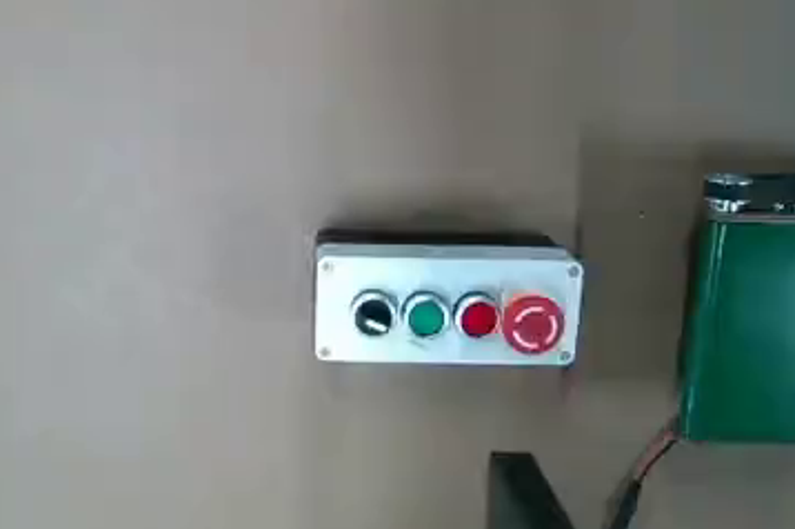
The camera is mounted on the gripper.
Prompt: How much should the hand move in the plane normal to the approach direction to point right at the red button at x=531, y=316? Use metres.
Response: right: 0.156 metres, down: 0.080 metres

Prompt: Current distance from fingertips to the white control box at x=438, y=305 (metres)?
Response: roughly 0.406 metres

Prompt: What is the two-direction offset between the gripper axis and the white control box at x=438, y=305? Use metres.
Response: right: 0.098 metres, down: 0.075 metres

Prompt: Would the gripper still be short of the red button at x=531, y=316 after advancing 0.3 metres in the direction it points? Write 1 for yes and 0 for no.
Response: 1

